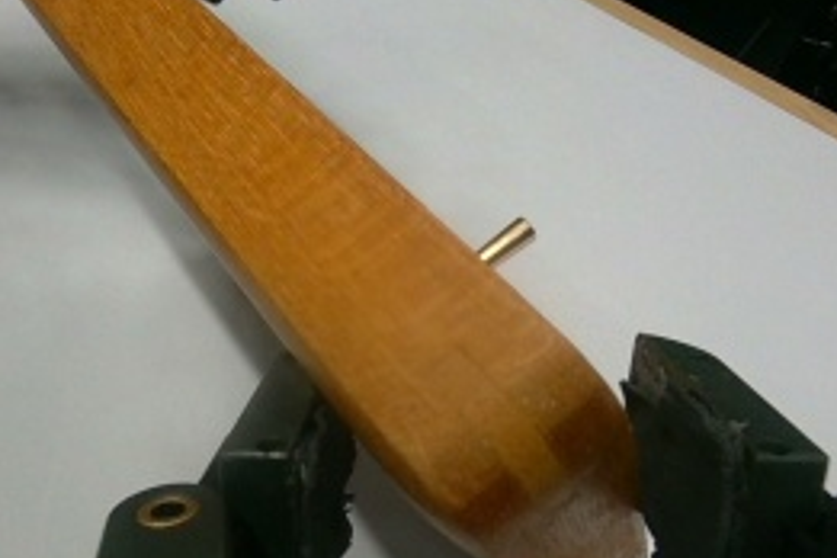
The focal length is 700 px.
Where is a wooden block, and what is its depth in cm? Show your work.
Location: (367, 280)
Endpoints: (277, 328), (409, 196)
Size in pixels = √((409 - 277)² + (328 - 196)²) = 187 px
True size ≈ 2.6 cm
Distance from the camera = focal length × true size / size in pixels = 700 × 2.6 / 187 = 9.7 cm
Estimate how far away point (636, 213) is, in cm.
29.3
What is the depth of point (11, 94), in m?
0.288
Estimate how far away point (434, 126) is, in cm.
32.2
